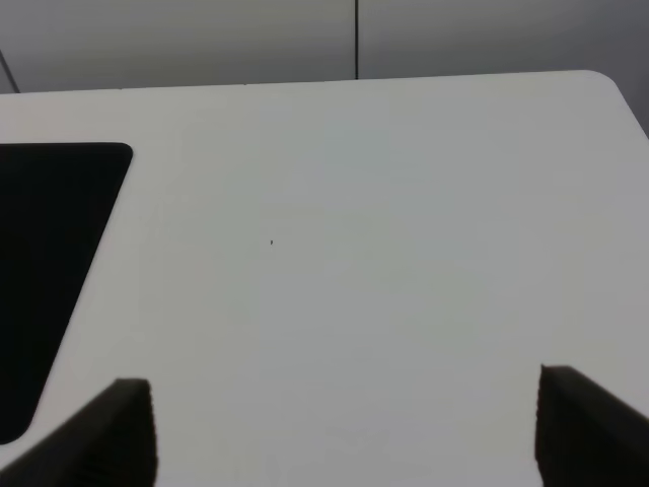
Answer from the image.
- Please compare pixel (x=394, y=242) and pixel (x=212, y=369) and say which is nearer to the camera.
- pixel (x=212, y=369)
- Between pixel (x=257, y=412) and pixel (x=368, y=248), what's closest to the camera?
- pixel (x=257, y=412)
- For this photo, is pixel (x=504, y=126) or pixel (x=448, y=20) closer to the camera?
- pixel (x=504, y=126)
- Is distance camera to pixel (x=136, y=238) smaller than 30cm? (Y/N)
- N
